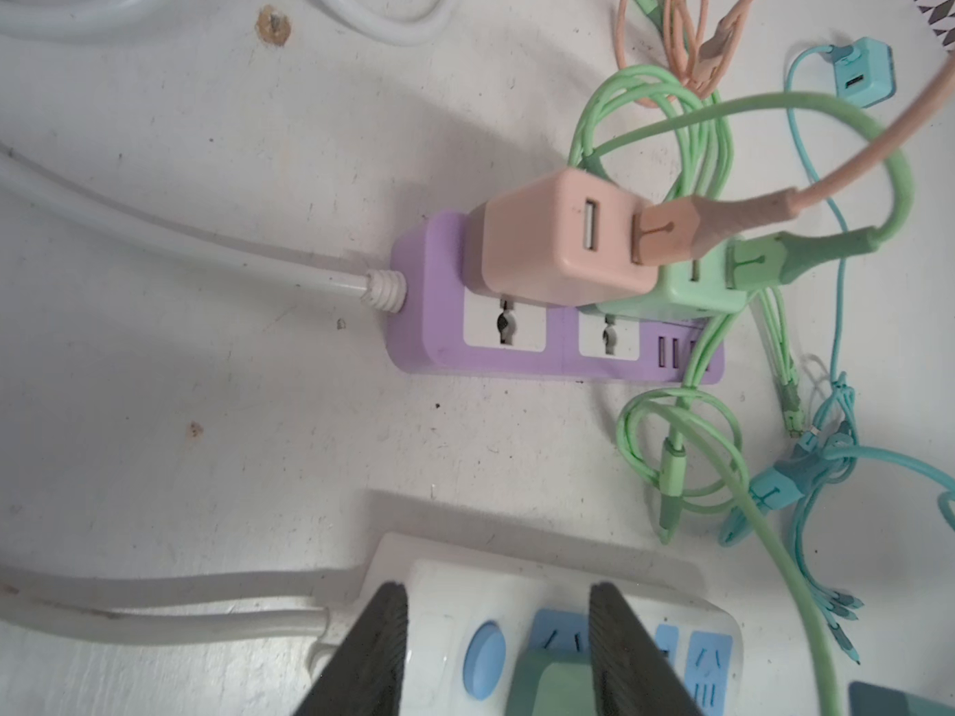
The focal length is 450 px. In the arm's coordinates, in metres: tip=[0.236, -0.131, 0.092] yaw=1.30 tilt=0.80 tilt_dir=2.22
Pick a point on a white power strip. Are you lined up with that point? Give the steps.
White power strip: pixel (467, 588)
Where the gripper would land if it went straight down: (364, 532)
Offset right in the picture ≈ 0.025 m
Offset up in the picture ≈ -0.015 m
Picture right, in the arm's axes = (cos(yaw), sin(yaw)) = (cos(1.30), sin(1.30)) = (0.267, 0.964)
Picture up, in the arm's axes = (-sin(yaw), cos(yaw)) = (-0.964, 0.267)
Move = offset right * picture right + offset up * picture up = 0.025 * (0.267, 0.964) + (-0.015) * (-0.964, 0.267) = (0.021, 0.020) m
Goal = tip + move = (0.236, -0.131) + (0.021, 0.020) = (0.257, -0.111) m
Distance to move = sqrt(0.021^2 + 0.020^2) = 0.029 m
Lined up (within 0.02 m)? 0.029 >= 0.02, so no
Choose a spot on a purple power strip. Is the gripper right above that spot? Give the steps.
Purple power strip: pixel (426, 331)
Where the gripper would land if it went straight down: (364, 532)
Offset right in the picture ≈ 0.007 m
Offset up in the picture ≈ 0.061 m
Picture right, in the arm's axes = (cos(yaw), sin(yaw)) = (cos(1.30), sin(1.30)) = (0.267, 0.964)
Picture up, in the arm's axes = (-sin(yaw), cos(yaw)) = (-0.964, 0.267)
Move = offset right * picture right + offset up * picture up = 0.007 * (0.267, 0.964) + 0.061 * (-0.964, 0.267) = (-0.057, 0.023) m
Goal = tip + move = (0.236, -0.131) + (-0.057, 0.023) = (0.179, -0.108) m
Distance to move = sqrt((-0.057)^2 + 0.023^2) = 0.061 m
Lined up (within 0.02 m)? 0.061 >= 0.02, so no
